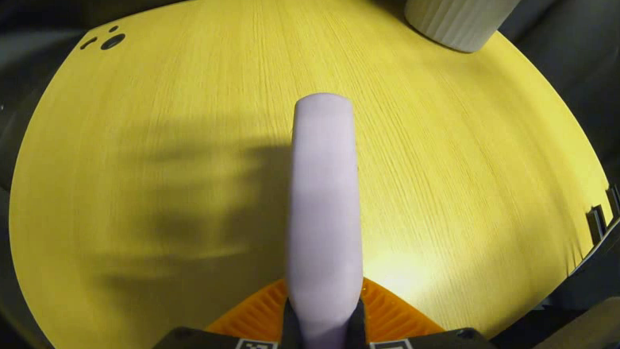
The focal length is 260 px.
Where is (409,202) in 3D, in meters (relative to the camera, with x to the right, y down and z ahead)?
(0.100, 0.033, 0.241)

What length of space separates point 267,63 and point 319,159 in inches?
9.46

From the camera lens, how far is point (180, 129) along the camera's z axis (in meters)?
0.25

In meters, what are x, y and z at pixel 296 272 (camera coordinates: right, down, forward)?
(-0.006, 0.050, 0.107)

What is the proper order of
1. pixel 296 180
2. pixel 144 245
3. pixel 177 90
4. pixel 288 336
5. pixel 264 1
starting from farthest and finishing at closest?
pixel 264 1 → pixel 177 90 → pixel 144 245 → pixel 296 180 → pixel 288 336

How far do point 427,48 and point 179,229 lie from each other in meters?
0.46

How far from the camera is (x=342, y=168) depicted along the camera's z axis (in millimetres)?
124

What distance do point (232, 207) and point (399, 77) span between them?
0.28 metres

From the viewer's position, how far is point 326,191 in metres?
0.12

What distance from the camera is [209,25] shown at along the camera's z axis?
0.33m

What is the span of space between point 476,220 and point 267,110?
27.3 cm

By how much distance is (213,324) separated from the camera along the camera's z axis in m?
0.09

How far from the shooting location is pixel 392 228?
0.23 m

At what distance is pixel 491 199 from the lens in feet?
0.81

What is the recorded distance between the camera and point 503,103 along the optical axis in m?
0.32

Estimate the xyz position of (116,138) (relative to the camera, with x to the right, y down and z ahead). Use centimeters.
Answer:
(-23.4, -4.5, 23.9)

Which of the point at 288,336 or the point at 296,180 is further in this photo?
the point at 296,180

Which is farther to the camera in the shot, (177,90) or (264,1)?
(264,1)

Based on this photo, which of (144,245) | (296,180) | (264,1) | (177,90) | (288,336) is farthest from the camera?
(264,1)

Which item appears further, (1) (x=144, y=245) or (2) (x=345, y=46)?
(2) (x=345, y=46)

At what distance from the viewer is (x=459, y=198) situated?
246 millimetres

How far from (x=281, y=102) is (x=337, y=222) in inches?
8.03

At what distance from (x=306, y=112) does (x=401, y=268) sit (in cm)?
18.1
